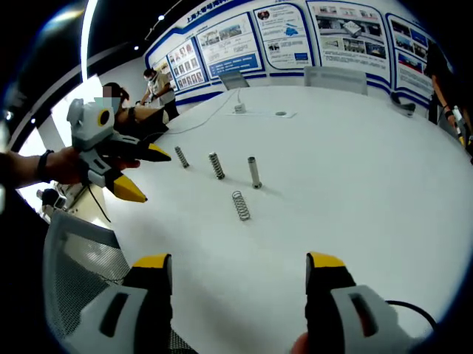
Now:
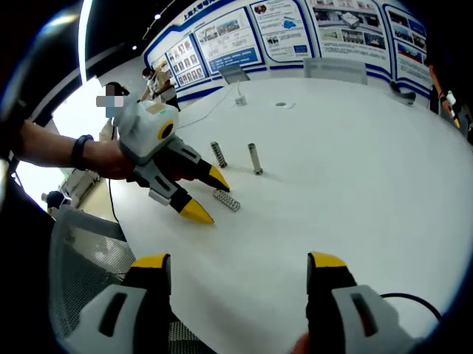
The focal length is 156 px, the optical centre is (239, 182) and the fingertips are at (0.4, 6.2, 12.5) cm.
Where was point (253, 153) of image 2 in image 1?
[253, 167]
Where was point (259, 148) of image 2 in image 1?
[258, 162]
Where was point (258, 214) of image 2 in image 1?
[256, 225]
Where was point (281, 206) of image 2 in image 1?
[280, 221]
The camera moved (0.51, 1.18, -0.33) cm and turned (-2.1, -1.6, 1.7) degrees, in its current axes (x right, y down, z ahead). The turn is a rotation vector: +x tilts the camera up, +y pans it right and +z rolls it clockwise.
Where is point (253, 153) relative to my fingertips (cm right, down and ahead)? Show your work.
Match in image 1: (253, 167)
Lens distortion: small
Without the rotation = (253, 167) rotated by (2.1, 1.6, -1.7) degrees = (257, 161)
Disparity in y = 161 - 153 = 8 px, too small to triangulate
Depth ≈ 24.1 cm
Right of the camera = (x - centre x) * depth / focal length = (253 - 239) * 24.1 / 156 = 2.2 cm
Down from the camera = (y - centre y) * depth / focal length = (153 - 182) * 24.1 / 156 = -4.5 cm
Offset = (right, down, depth) - fingertips = (2.2, -4.5, 24.1) - (0.4, 6.2, 12.5) = (1.8, -10.7, 11.6) cm
If I closed now, would that point be between the fingertips? no
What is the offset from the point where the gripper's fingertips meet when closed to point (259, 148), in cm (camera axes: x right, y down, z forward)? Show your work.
Match in image 1: (258, 162)
Lens distortion: small
Without the rotation = (258, 162) rotated by (2.1, 1.6, -1.7) degrees = (262, 155)
Disparity in y = 155 - 148 = 7 px, too small to triangulate
Depth ≈ 32.6 cm
Right of the camera ≈ 4.2 cm
Down from the camera ≈ -7.3 cm
Offset = (right, down, depth) - fingertips = (4.2, -7.3, 32.6) - (0.4, 6.2, 12.5) = (3.8, -13.5, 20.1) cm
If I closed now, would that point be between the fingertips? no
